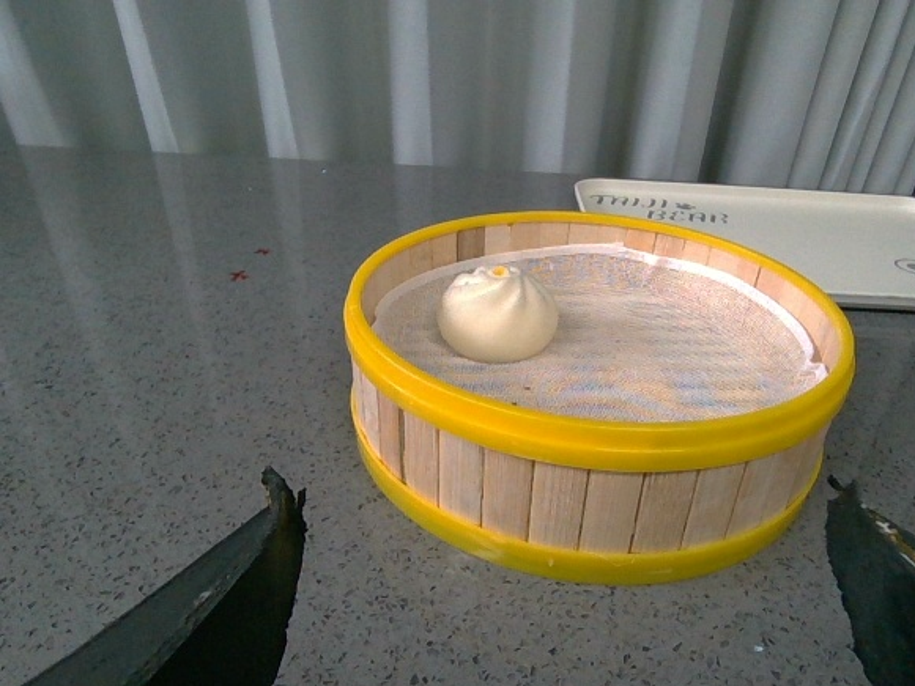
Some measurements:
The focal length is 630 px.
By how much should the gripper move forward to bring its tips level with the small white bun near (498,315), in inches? 7.4in
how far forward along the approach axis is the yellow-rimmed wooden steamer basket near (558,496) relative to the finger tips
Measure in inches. 3.2in
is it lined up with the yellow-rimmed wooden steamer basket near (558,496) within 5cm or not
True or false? false
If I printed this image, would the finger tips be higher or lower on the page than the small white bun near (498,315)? lower
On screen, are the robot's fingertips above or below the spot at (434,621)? above
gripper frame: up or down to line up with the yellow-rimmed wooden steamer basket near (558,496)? down
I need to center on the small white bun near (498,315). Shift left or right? left
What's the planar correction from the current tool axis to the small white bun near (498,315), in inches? left by 0.4in and down by 1.8in
